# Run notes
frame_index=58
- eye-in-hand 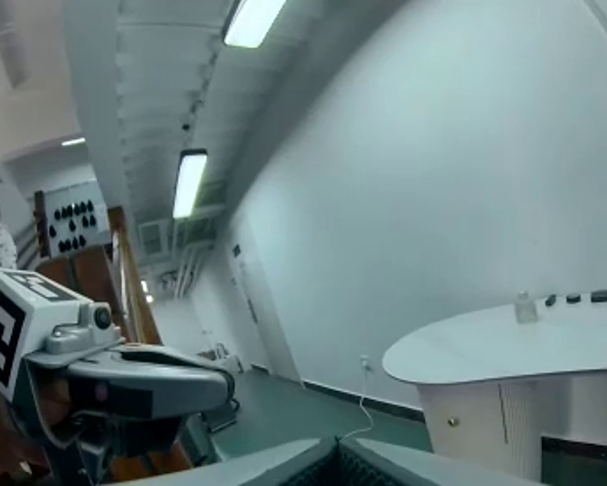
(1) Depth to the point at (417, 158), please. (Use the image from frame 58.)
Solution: Roughly 1.19 metres.
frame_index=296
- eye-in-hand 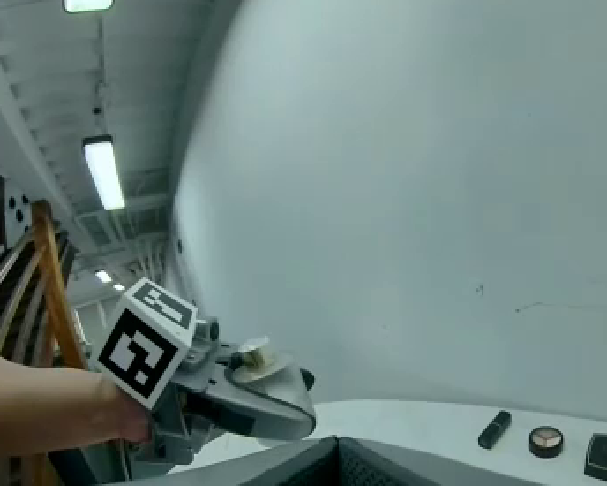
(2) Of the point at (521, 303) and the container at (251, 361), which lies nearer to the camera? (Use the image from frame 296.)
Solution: The container at (251, 361).
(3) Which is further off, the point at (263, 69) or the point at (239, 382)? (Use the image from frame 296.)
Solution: The point at (263, 69).
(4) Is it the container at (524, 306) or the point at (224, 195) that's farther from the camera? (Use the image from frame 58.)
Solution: The point at (224, 195).
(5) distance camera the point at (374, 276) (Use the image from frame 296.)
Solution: Roughly 0.57 metres.
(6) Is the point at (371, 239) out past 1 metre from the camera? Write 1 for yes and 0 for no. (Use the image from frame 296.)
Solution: 0
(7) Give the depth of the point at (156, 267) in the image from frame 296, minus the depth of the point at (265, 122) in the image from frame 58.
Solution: 2.07 metres.
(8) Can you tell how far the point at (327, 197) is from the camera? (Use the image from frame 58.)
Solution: Roughly 1.80 metres.
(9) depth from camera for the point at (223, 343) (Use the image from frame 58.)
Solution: Roughly 4.74 metres.
